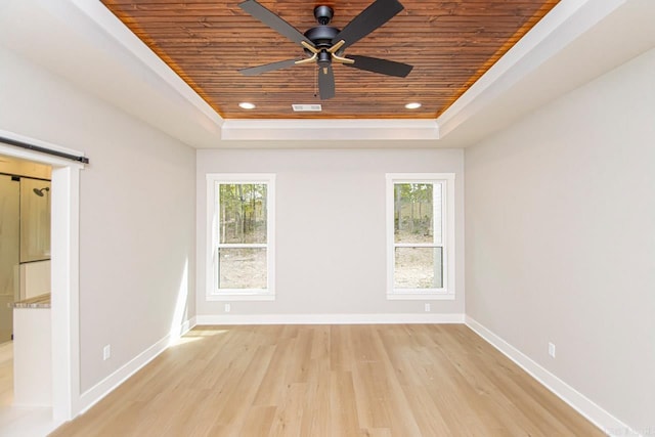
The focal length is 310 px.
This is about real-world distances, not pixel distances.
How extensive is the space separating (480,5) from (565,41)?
566mm

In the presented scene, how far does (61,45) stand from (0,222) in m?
3.21

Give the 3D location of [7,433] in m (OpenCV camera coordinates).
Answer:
(-2.30, 1.55, 2.26)

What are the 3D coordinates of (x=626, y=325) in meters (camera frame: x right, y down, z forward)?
(2.07, 0.74, 2.17)

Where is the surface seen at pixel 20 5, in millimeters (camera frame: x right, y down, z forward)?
(-1509, -1048, 1545)

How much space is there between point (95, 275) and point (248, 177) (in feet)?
7.94

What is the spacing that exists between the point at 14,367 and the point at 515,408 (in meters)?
4.11

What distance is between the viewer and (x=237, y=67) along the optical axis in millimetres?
2738

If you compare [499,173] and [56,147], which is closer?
[56,147]

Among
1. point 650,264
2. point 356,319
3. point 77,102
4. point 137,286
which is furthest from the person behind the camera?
point 356,319

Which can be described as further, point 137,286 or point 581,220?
point 137,286

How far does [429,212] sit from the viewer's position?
4.86 meters

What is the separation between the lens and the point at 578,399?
2.55m

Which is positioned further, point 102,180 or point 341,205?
point 341,205

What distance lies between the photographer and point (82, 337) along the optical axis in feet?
8.43

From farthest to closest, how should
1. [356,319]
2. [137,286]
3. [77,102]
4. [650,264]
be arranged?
[356,319] > [137,286] > [77,102] > [650,264]

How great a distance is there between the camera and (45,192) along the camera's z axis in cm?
428

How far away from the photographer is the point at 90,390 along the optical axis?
2654 mm

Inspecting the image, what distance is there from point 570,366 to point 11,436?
14.3 ft

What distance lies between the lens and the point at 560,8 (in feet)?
6.32

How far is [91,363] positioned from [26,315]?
2.12 feet

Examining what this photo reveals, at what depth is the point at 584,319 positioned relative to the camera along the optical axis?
8.29ft

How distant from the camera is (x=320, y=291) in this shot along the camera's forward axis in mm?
4707
